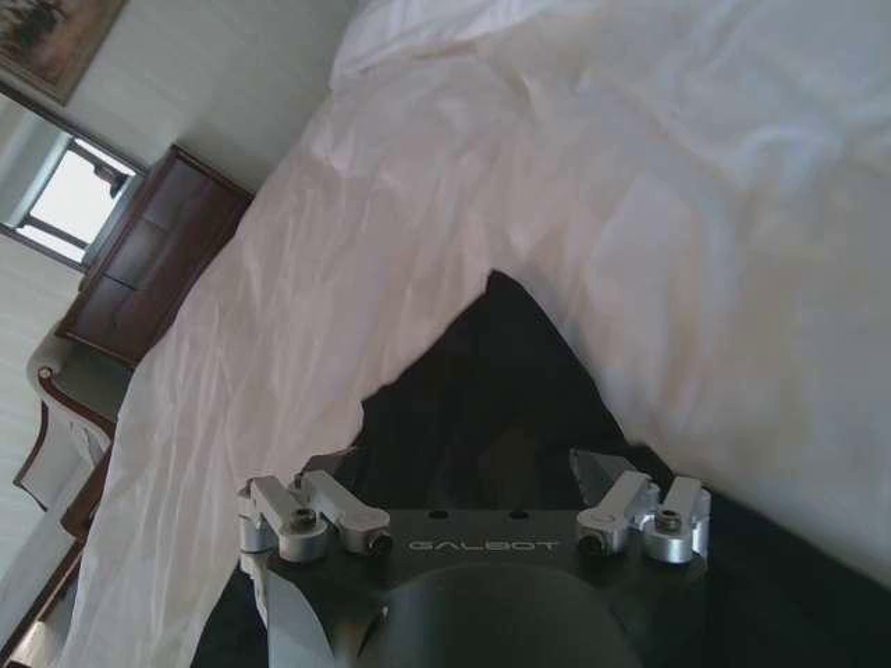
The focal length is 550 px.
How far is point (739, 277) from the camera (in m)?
0.275
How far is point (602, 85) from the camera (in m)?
0.427
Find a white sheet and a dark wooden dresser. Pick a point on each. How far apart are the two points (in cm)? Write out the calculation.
White sheet: at (673, 166), depth ≈ 34.2 cm
Dark wooden dresser: at (184, 215), depth ≈ 270.7 cm
Offset across the image ≈ 150.7 cm
Depth offset = 270.7 - 34.2 = 236.5 cm
Distance = √(offset across the image² + depth offset²) = √(150.7² + 236.5²) = 280.4 cm
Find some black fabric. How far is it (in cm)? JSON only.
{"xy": [478, 427], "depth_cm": 36.6}
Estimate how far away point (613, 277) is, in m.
0.337
